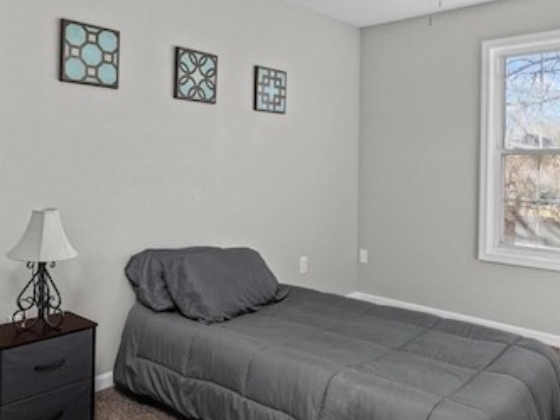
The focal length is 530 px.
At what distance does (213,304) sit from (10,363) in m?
0.95

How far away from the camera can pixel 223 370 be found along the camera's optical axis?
2428mm

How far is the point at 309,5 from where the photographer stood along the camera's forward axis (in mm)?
4052

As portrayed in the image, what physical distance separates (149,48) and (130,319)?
155 cm

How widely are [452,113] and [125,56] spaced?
2528 millimetres

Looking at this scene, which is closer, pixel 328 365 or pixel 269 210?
pixel 328 365

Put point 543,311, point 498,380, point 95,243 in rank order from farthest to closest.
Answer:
point 543,311 > point 95,243 > point 498,380

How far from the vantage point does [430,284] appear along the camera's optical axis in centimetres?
438

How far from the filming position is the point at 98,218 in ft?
9.62

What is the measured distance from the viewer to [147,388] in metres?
2.77

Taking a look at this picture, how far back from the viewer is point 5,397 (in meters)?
2.25

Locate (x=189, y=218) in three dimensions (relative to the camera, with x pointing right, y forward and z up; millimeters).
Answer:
(-572, 3417, -46)

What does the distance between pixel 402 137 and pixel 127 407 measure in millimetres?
2923

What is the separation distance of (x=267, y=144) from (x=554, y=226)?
214 centimetres

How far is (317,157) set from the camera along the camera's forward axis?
4378 millimetres

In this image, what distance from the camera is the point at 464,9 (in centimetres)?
401

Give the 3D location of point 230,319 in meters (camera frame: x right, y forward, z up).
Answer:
(-0.25, 2.80, -0.56)

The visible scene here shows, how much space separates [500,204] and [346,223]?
1282 mm

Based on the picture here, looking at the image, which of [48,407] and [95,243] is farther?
[95,243]

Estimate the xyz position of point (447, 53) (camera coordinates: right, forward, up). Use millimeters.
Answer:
(1335, 4147, 1251)

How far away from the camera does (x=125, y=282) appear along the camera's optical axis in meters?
3.08

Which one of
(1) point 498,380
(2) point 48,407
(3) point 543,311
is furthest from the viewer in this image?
(3) point 543,311
